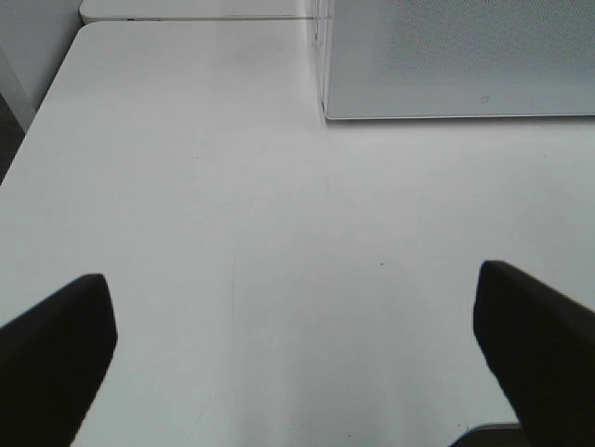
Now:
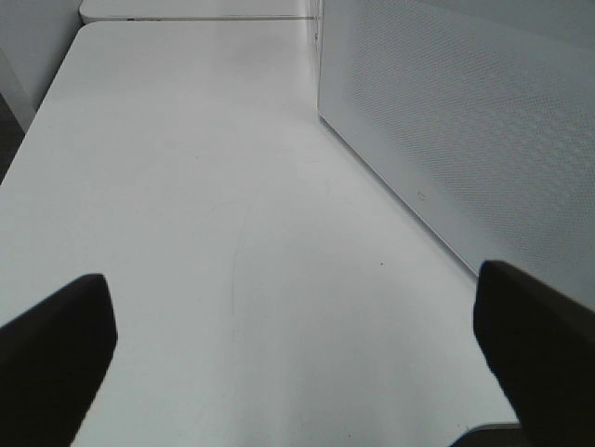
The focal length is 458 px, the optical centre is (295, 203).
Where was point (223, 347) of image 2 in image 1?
[223, 347]
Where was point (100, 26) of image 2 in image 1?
[101, 26]
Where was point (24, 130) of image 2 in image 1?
[24, 130]
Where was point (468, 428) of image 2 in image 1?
[468, 428]
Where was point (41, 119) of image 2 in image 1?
[41, 119]
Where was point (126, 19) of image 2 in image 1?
[127, 19]
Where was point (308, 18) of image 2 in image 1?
[308, 18]
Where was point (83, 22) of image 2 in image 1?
[83, 22]
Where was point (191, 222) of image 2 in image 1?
[191, 222]
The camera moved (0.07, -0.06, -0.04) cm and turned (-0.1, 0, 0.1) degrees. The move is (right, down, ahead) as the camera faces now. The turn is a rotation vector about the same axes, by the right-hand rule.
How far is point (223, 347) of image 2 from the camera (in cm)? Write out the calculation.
Match in image 1: (223, 347)
Lens distortion: small
Corrected for the turn = (223, 347) rotated by (0.1, 0, -0.1) degrees = (223, 346)
Disparity in y = 346 - 347 = -1 px, too small to triangulate
Depth by eye: about 36.9 cm
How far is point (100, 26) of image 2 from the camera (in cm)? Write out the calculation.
Match in image 1: (101, 26)
Lens distortion: small
Corrected for the turn = (101, 26) rotated by (0.1, 0, -0.1) degrees = (101, 25)
Disparity in x = 101 - 100 = 1 px, too small to triangulate
Depth by eye: about 68.6 cm
